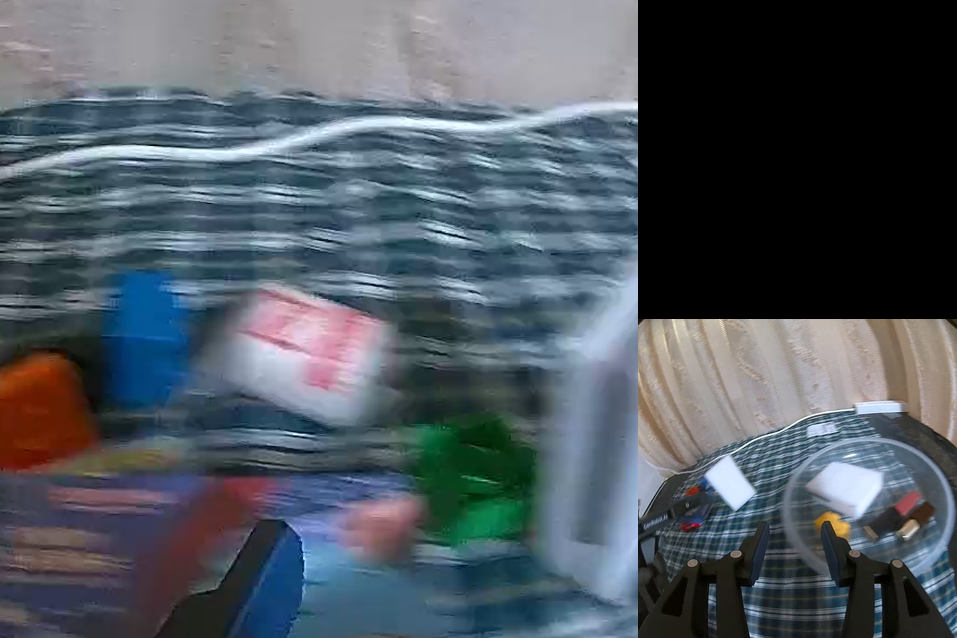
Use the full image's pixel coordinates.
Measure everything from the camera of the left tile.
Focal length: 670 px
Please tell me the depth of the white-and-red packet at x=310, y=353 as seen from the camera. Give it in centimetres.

It's about 19.8 cm away.

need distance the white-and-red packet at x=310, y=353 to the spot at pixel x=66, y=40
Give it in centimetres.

My estimate is 29.0 cm.

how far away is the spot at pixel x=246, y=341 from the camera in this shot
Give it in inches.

Around 7.9 in.

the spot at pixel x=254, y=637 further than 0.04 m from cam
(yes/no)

yes

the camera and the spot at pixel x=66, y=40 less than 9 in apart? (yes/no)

no

